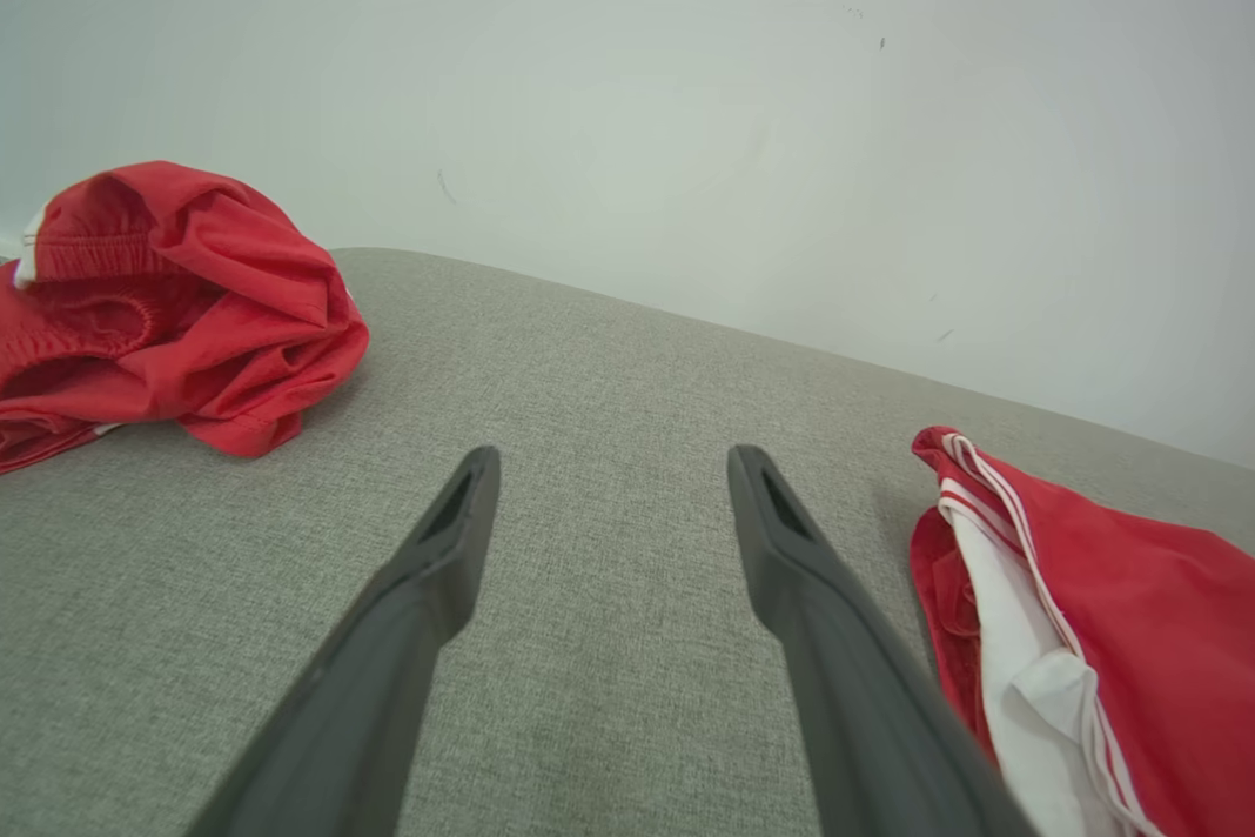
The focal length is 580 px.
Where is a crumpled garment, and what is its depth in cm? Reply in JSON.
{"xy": [148, 307], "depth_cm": 23.5}
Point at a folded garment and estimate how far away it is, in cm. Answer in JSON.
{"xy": [1169, 610], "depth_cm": 19.9}
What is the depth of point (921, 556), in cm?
23.8
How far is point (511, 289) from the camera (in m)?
0.423
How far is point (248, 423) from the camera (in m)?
0.224
